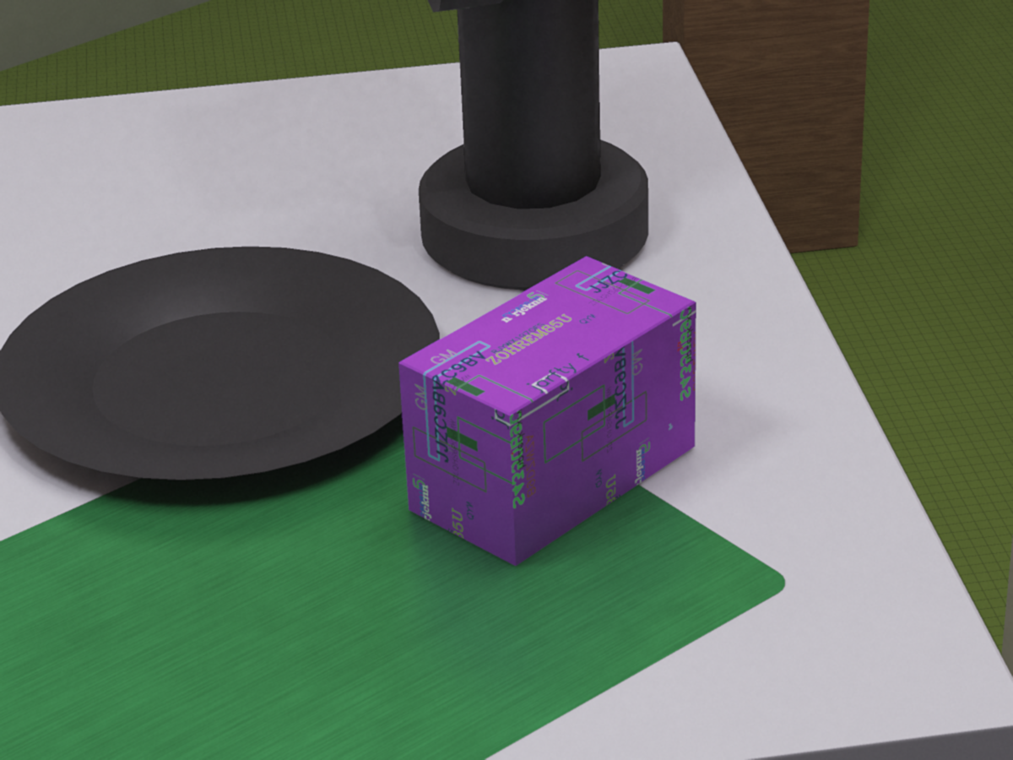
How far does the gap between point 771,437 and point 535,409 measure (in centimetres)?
15.3

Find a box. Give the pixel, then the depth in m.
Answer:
[549,407], 0.995 m

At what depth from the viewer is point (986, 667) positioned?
95.1cm

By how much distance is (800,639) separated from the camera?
970 millimetres

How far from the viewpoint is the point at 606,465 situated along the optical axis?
1.04 meters

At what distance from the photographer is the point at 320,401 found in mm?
1126

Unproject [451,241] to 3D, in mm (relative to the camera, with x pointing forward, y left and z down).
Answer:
(1218, 28, -70)

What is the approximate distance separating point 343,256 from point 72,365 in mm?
169

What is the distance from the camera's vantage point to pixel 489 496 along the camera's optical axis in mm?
1009

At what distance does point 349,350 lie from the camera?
1.16 metres

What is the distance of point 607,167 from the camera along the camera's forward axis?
1253mm

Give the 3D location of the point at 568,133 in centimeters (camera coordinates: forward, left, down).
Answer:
(120.1, -3.1, -12.3)

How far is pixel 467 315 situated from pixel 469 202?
2.53 inches

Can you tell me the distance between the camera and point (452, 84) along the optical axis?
142.9cm

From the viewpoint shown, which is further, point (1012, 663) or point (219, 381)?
point (1012, 663)

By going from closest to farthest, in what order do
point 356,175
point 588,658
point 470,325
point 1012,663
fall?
point 588,658, point 470,325, point 356,175, point 1012,663

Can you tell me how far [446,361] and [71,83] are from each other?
267.2 cm

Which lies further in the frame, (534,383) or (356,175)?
(356,175)
